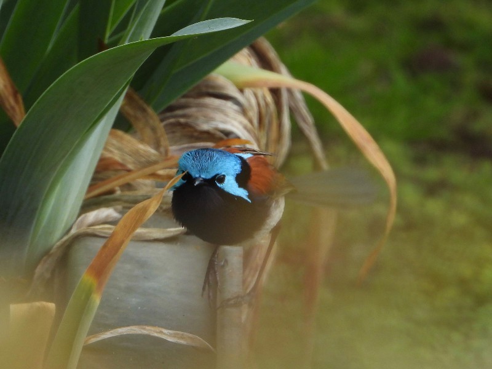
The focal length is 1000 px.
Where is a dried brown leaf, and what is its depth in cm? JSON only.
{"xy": [155, 334], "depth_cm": 39.2}
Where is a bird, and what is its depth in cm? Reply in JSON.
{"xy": [246, 197], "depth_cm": 45.3}
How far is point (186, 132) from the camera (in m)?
0.48
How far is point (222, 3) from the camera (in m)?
0.43
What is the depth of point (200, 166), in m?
0.42
